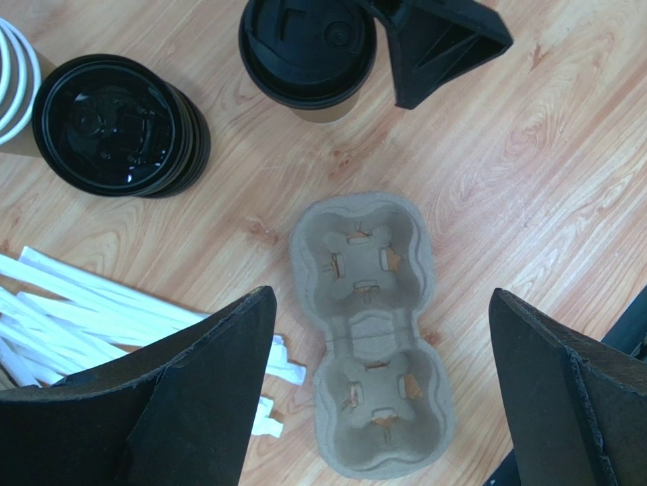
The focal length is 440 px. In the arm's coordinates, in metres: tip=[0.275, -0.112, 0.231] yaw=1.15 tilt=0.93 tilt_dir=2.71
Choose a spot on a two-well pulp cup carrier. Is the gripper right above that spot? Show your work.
Two-well pulp cup carrier: at (370, 329)
Spot straight below the gripper: (379, 282)
Offset right in the picture: about -0.006 m
Offset up in the picture: about -0.033 m
Picture right, in the arm's axes = (cos(yaw), sin(yaw)) = (cos(1.15), sin(1.15)) = (0.408, 0.913)
Picture up, in the arm's axes = (-sin(yaw), cos(yaw)) = (-0.913, 0.408)
Move = offset right * picture right + offset up * picture up = -0.006 * (0.408, 0.913) + (-0.033) * (-0.913, 0.408) = (0.028, -0.019) m
Target = tip + move = (0.275, -0.112) + (0.028, -0.019) = (0.303, -0.131) m
Length of the move = sqrt(0.028^2 + (-0.019)^2) = 0.034 m
Lined up (within 0.02 m)? 0.034 >= 0.02, so no
